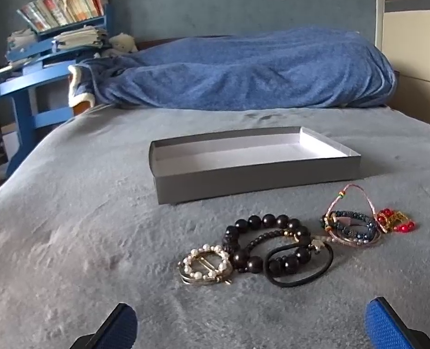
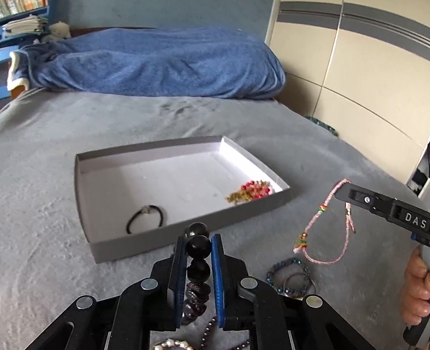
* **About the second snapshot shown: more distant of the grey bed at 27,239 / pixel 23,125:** pixel 23,125
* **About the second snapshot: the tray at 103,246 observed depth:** 17.4 centimeters
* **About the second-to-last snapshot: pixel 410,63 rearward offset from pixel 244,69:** 39.2 centimeters
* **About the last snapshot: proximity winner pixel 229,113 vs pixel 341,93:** pixel 229,113
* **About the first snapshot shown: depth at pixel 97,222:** 31.9 centimeters
